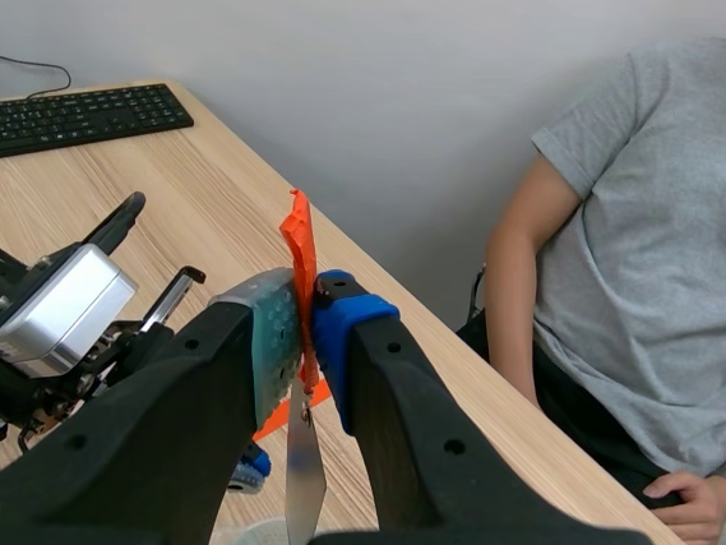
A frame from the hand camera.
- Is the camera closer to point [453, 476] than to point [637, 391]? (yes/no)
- Yes.
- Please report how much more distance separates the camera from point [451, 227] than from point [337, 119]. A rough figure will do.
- Approx. 16 cm.
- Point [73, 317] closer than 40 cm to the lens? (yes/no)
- Yes.
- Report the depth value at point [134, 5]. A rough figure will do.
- Approx. 79 cm.
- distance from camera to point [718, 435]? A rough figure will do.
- Approx. 71 cm.
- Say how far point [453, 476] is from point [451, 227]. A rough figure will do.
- Approx. 104 cm.
